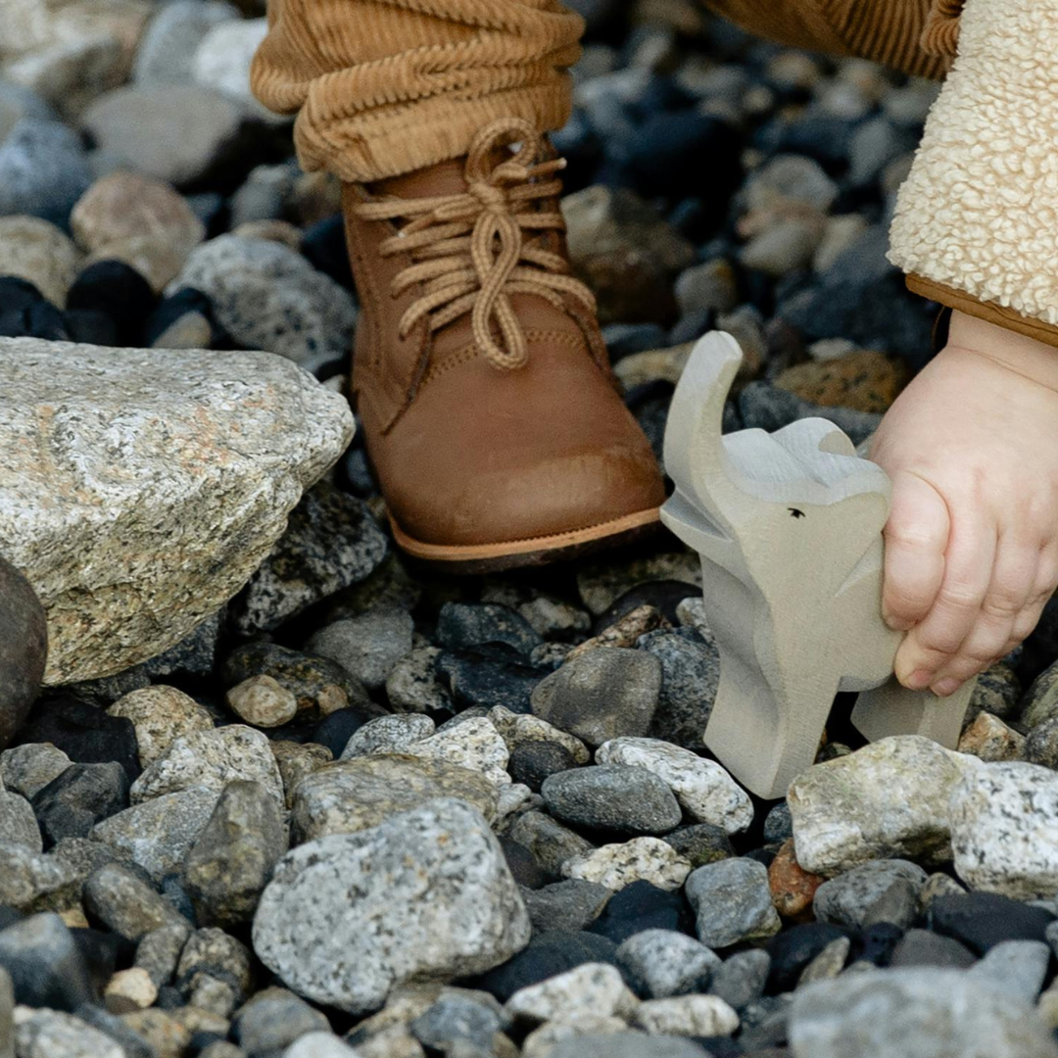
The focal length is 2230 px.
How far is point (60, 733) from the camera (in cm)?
55.7
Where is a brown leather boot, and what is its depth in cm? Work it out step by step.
Location: (487, 367)
Edge pixels: (439, 168), (538, 560)
Span in the image = sqrt((538 - 439)^2 + (560 - 168)^2) = 404 px
Real span ≈ 12.3 cm
Distance from the camera = focal length * real span / span in the image = 2230 * 12.3 / 404 = 67.9 cm
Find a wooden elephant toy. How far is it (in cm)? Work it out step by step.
Location: (789, 579)
Edge pixels: (715, 331), (810, 763)
Span in the image = sqrt((810 - 715)^2 + (763 - 331)^2) = 442 px
Real span ≈ 10.6 cm
Distance from the camera = focal length * real span / span in the image = 2230 * 10.6 / 442 = 53.5 cm
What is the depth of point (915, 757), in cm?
51.5
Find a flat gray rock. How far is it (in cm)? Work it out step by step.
Location: (391, 908)
Edge pixels: (255, 946), (509, 876)
Span in the image = sqrt((509 - 255)^2 + (946 - 876)^2) = 263 px
Real span ≈ 5.5 cm
Distance from the camera = focal length * real span / span in the image = 2230 * 5.5 / 263 = 46.6 cm
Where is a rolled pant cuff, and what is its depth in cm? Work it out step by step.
Location: (421, 131)
Edge pixels: (299, 157), (569, 100)
Span in the image = sqrt((569 - 299)^2 + (157 - 100)^2) = 276 px
Real span ≈ 8.4 cm
Distance from the camera = focal length * real span / span in the image = 2230 * 8.4 / 276 = 67.9 cm
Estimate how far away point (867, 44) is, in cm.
75.3
